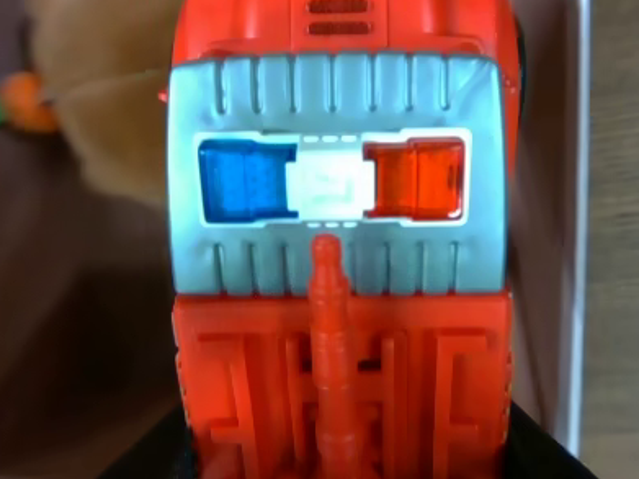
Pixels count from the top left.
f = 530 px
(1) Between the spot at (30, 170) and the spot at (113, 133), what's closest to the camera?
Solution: The spot at (113, 133) is nearer.
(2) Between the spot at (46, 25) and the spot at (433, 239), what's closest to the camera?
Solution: The spot at (433, 239) is nearer.
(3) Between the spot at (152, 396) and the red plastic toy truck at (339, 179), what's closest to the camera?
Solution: The red plastic toy truck at (339, 179) is nearer.
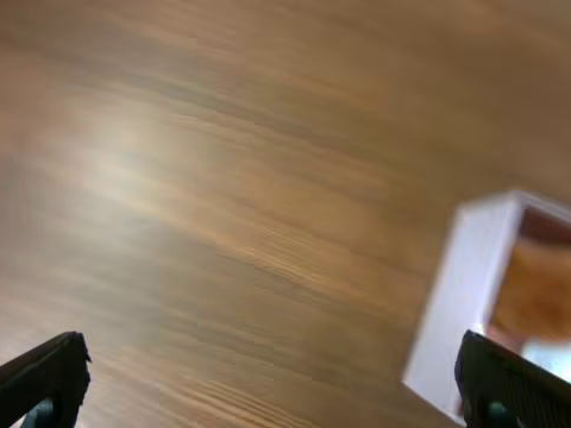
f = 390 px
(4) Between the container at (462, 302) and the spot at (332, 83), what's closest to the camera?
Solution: The container at (462, 302) is nearer.
